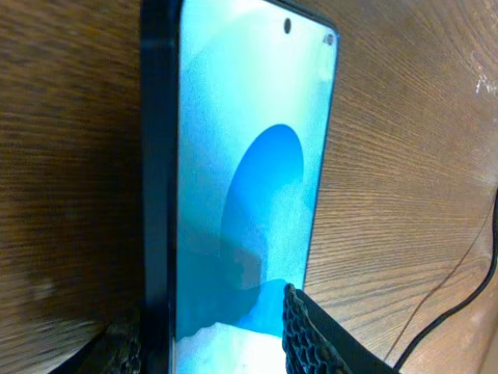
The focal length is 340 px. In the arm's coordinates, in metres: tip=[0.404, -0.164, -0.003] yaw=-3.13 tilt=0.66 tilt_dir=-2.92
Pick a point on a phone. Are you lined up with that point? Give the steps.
Phone: at (240, 55)
Where the gripper would land if it went straight down: (220, 307)
Error right in the picture ≈ 0.004 m
Error up in the picture ≈ 0.066 m
Picture right, in the arm's axes = (cos(yaw), sin(yaw)) = (cos(-3.13), sin(-3.13)) = (-1.000, -0.012)
Picture up, in the arm's axes = (-sin(yaw), cos(yaw)) = (0.012, -1.000)
Move = error right × picture right + error up × picture up = 0.004 × (-1.000, -0.012) + 0.066 × (0.012, -1.000) = (-0.003, -0.066) m
Goal = tip + move = (0.404, -0.164) + (-0.003, -0.066) = (0.401, -0.230) m
Distance to move = √((-0.003)² + (-0.066)²) = 0.066 m
Lined up (within 0.02 m)? 0.066 ≥ 0.02, so no
